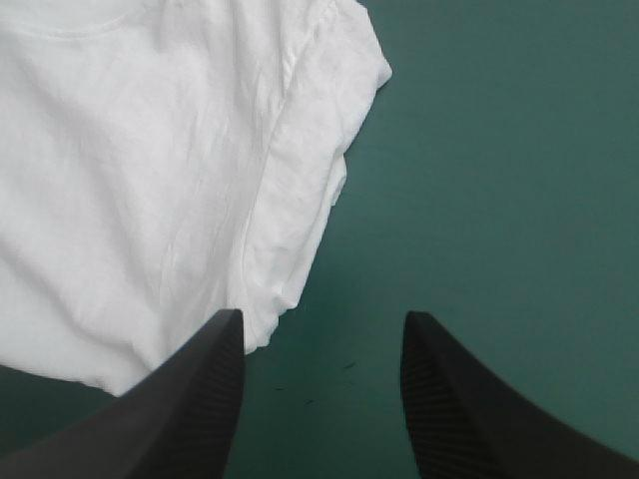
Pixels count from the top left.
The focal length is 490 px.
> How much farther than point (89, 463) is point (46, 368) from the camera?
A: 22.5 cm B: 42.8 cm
A
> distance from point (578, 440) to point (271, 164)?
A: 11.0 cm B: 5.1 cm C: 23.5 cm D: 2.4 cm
C
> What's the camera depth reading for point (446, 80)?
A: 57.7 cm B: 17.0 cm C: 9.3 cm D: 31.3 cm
D
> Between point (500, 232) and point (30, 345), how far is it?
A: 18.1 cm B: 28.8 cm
B
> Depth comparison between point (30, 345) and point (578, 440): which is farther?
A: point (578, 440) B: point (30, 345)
B
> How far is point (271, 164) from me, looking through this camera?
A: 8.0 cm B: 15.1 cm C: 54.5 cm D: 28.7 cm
D
